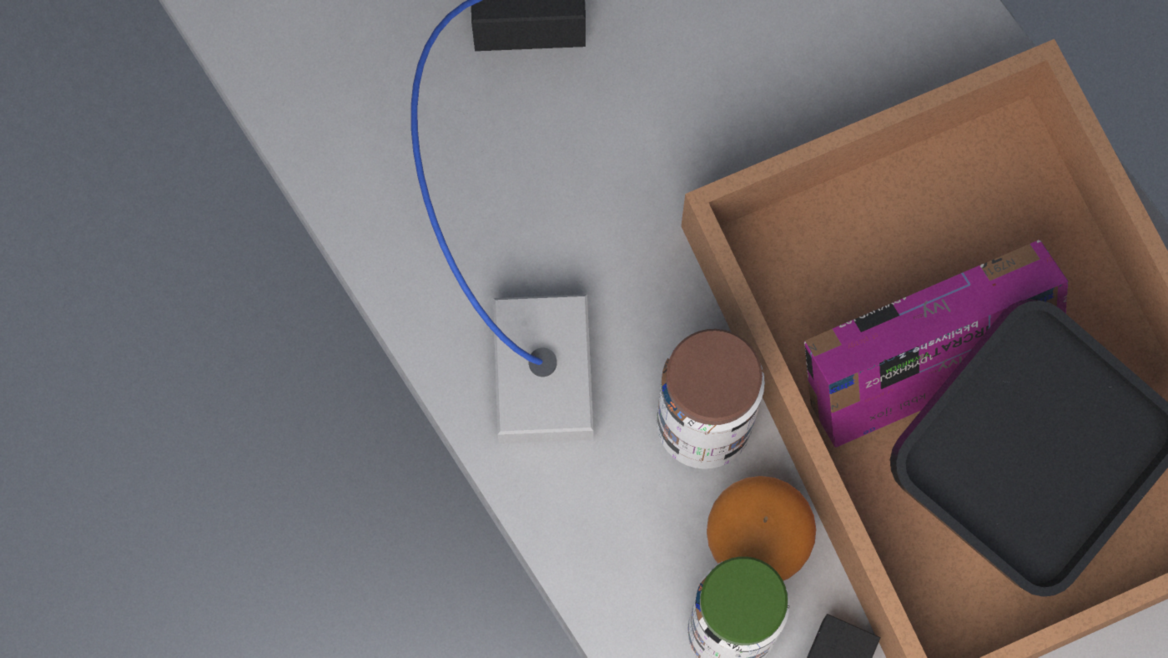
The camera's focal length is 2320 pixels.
| camera-to-jar near (709,398) distance | 5.2 feet. |
| camera range to the tray near (1035,447) | 5.3 feet. |
| the box near (918,341) range from camera | 5.4 feet. |
| d(the jar near (709,398), the box near (918,341)) | 0.5 feet. |
| the point at (848,537) distance from lens | 5.3 feet. |
| sensor-to-point at (833,360) distance | 5.4 feet. |
